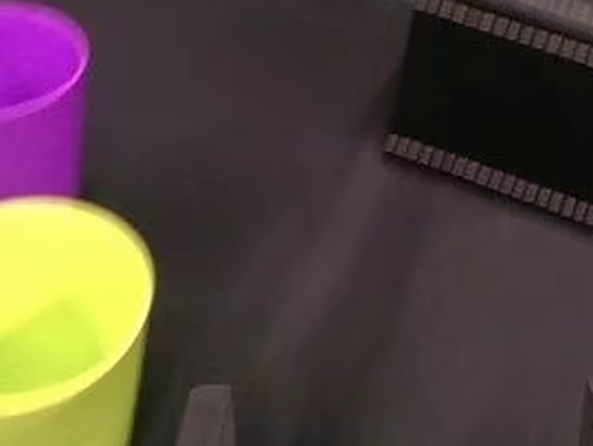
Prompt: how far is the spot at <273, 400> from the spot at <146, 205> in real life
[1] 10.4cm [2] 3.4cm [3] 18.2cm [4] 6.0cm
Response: [1] 10.4cm

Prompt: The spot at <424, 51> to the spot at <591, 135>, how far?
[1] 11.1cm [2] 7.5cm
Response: [2] 7.5cm

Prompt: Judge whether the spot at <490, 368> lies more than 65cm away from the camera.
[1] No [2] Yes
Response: [1] No

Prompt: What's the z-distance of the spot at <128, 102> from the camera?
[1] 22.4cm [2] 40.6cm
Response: [2] 40.6cm

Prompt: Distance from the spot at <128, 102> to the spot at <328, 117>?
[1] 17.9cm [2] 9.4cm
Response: [2] 9.4cm

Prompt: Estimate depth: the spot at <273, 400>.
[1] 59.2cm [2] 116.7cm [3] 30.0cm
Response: [3] 30.0cm

